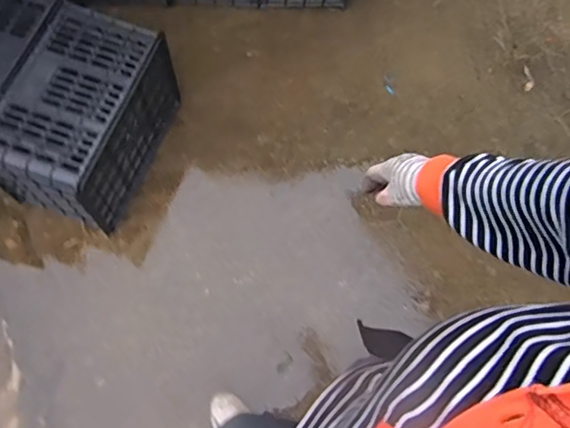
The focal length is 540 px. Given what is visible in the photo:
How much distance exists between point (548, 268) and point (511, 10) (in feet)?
4.720

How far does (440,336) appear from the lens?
32.3cm

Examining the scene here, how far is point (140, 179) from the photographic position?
1.481 metres

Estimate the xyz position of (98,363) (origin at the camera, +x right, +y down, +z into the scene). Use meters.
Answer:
(-0.461, 0.368, 1.312)

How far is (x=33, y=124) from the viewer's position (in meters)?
1.197

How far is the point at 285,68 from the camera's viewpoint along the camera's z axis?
165.0 centimetres

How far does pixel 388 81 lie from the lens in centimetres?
164.8

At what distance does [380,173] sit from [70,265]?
3.309ft

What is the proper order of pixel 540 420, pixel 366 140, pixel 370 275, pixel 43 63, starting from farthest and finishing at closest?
pixel 366 140
pixel 370 275
pixel 43 63
pixel 540 420

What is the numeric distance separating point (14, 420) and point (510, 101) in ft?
5.272

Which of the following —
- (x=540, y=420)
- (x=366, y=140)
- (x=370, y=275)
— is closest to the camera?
(x=540, y=420)

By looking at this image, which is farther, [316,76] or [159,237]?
[316,76]

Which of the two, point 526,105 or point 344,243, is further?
point 526,105

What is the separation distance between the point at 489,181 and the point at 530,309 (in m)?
0.265

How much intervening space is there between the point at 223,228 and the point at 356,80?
628 mm

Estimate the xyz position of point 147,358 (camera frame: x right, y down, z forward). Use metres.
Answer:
(-0.342, 0.358, 1.326)

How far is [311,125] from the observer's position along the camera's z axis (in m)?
1.590

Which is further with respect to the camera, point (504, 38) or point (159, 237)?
point (504, 38)

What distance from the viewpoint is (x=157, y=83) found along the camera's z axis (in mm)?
1443

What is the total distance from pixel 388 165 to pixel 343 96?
1.012m

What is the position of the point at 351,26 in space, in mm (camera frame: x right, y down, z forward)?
(213, -604, 1715)

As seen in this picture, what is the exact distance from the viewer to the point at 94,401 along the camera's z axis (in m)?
1.281

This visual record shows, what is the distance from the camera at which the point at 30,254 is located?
1402 mm
